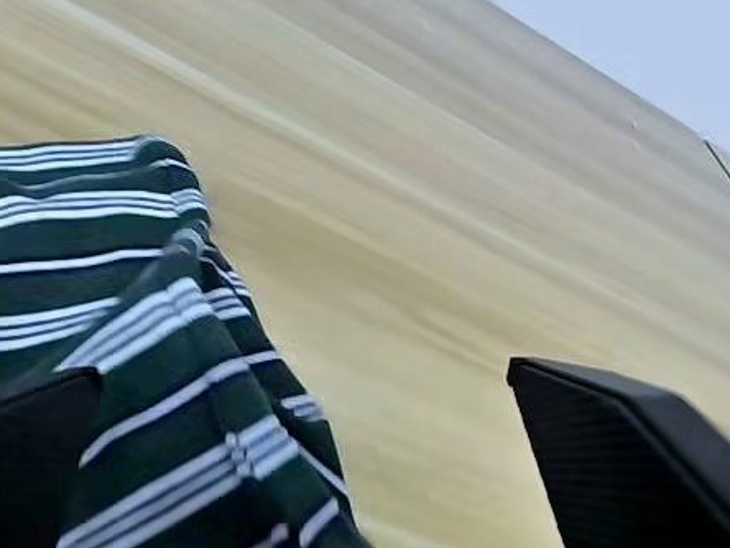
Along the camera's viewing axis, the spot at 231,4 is 30.4 cm out.
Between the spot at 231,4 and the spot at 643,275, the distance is 30.3 cm.
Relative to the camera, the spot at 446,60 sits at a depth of 41.0 cm.
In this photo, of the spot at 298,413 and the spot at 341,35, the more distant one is the spot at 341,35.
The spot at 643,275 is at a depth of 33.4 cm.
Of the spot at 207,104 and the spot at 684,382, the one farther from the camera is the spot at 684,382.
